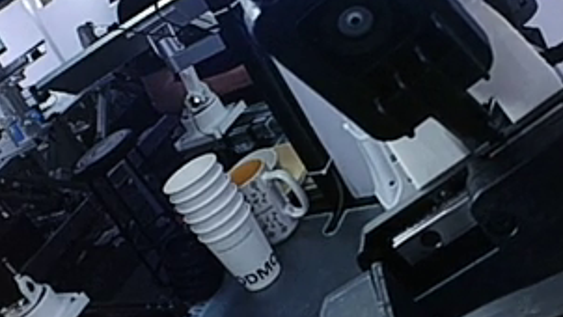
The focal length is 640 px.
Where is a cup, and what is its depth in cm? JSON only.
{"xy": [269, 187], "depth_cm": 96.2}
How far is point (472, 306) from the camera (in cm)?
17.6
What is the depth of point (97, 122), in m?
3.408
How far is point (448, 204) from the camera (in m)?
0.176
